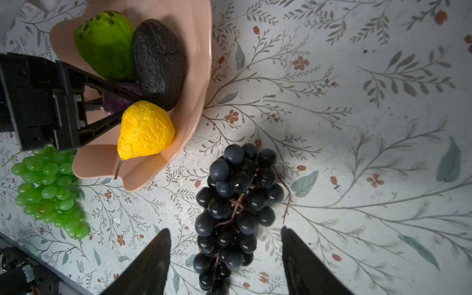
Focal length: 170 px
Query: Is the fruit bowl at (x=185, y=15) right of the gripper or left of it?
Result: Left
Query: Is the dark wrinkled avocado at (x=158, y=49) right of the gripper or left of it?
Result: Left
Query: Is the bumpy lime-green fruit at (x=102, y=36) right of the gripper or left of it?
Result: Left
Query: Is the small yellow fruit at (x=148, y=131) right of the gripper or left of it?
Result: Left
Query: Forward gap along the tool axis between gripper tips and the small yellow fruit at (x=148, y=131)?
Result: ~3.5 in
Query: How much does the wrist need to advance for the fingertips to be even with the fruit bowl at (x=185, y=15)?
Result: ~6.4 in
